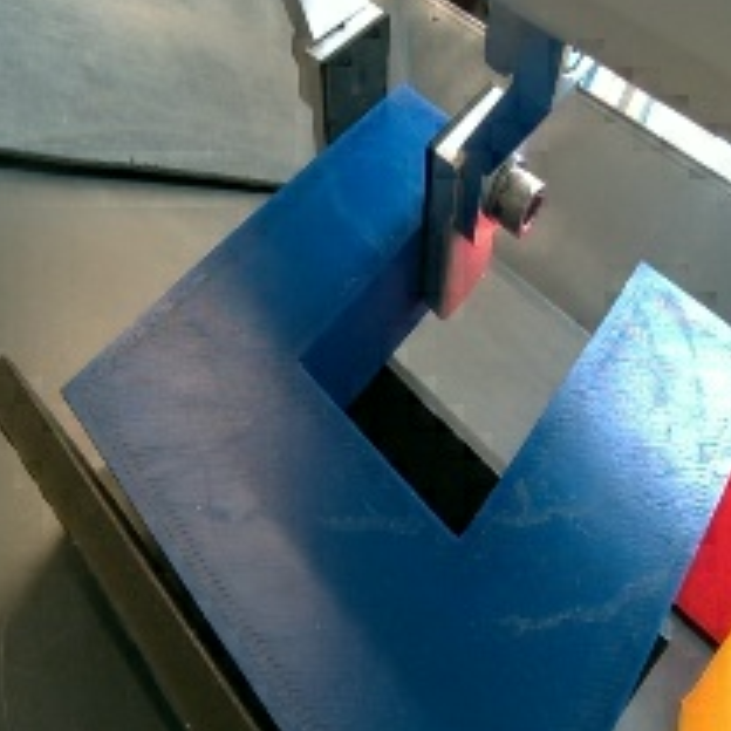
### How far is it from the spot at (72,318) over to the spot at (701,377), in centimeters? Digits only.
18.3

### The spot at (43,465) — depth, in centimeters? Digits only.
9.1

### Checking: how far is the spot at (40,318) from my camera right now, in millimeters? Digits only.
177

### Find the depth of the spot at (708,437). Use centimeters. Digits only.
9.9

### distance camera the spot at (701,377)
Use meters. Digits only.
0.105

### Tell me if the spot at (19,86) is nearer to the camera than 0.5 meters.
yes

